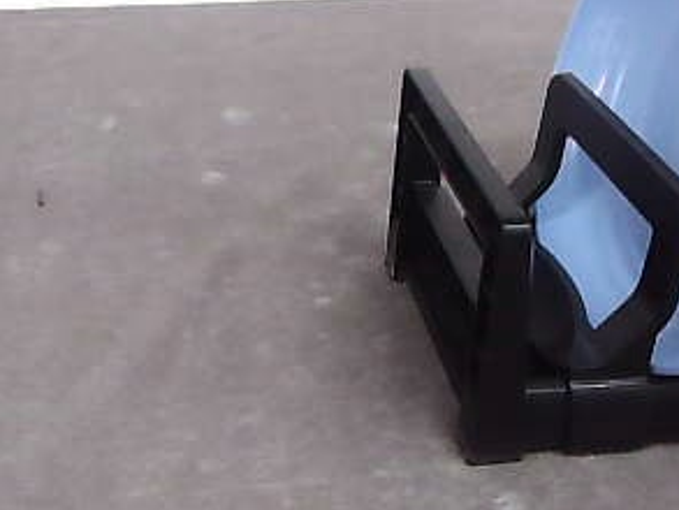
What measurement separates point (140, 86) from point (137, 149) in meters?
0.08

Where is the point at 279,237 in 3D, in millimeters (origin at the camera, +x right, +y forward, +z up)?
(-25, 432, 7)

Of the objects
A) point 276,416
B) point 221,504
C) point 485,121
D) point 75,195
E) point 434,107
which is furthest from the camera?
point 485,121

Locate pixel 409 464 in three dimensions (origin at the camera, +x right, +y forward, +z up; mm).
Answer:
(21, 311, -62)

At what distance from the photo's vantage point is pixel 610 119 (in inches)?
13.51

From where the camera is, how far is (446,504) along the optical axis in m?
0.30

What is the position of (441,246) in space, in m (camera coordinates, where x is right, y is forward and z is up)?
(0.033, 0.352, 0.003)

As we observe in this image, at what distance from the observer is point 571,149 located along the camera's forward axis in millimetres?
381

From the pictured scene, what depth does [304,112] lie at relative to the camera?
0.55 meters

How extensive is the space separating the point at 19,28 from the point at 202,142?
218 millimetres

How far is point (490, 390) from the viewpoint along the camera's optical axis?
304 millimetres

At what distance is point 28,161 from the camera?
490mm

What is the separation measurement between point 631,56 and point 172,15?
368 millimetres

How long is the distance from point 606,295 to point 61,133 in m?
0.29

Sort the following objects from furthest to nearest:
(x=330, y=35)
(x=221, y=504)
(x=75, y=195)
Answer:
(x=330, y=35), (x=75, y=195), (x=221, y=504)

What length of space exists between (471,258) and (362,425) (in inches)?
2.46

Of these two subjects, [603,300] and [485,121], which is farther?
[485,121]

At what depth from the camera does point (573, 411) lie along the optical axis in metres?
0.31

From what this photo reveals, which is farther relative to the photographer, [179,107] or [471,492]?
[179,107]

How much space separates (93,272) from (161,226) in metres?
0.04

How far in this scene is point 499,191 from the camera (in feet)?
0.96

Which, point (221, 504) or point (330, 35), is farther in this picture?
point (330, 35)

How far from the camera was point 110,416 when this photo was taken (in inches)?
12.76
